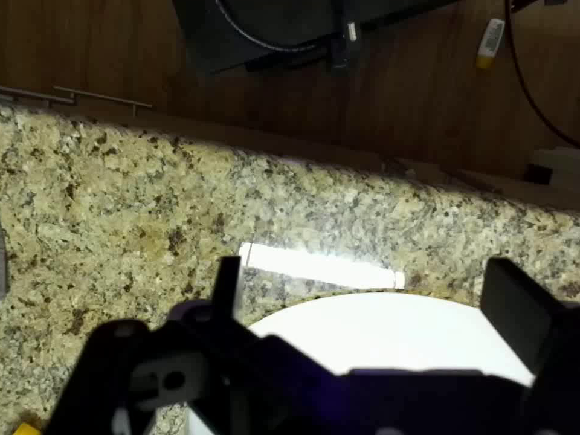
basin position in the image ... x=398, y=333
